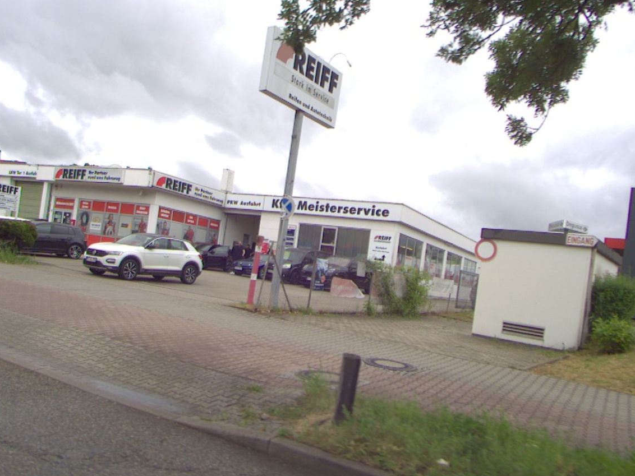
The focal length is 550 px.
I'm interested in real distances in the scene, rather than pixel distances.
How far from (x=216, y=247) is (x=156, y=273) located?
1277 centimetres

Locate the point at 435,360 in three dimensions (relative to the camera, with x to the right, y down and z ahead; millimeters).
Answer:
(2019, 2050, 9672)

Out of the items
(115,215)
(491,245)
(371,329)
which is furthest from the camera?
(115,215)

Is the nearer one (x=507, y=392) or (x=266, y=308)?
(x=507, y=392)

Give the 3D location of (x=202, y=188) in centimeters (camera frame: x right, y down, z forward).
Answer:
(-677, -280, 3226)

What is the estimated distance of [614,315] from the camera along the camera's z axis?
13736 mm

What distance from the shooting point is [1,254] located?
17582 millimetres

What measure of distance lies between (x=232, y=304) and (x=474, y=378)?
667 centimetres

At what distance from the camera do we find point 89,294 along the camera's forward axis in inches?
477

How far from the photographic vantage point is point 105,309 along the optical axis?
10259mm

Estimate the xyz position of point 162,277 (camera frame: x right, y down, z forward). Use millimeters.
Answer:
(-5175, 1257, 18126)

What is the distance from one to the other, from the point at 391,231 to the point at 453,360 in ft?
64.1

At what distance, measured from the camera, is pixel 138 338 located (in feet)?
26.3

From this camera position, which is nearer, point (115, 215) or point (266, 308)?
point (266, 308)

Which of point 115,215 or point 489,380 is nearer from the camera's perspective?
point 489,380

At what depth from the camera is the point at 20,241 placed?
59.8 ft

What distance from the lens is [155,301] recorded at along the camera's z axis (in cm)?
1239

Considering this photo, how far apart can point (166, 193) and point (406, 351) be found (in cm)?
2275

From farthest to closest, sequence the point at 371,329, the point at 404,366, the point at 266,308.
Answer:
the point at 266,308 → the point at 371,329 → the point at 404,366

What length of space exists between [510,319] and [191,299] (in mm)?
8078

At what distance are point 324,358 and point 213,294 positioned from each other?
917 cm

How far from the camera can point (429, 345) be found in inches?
448

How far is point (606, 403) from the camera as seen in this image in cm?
796
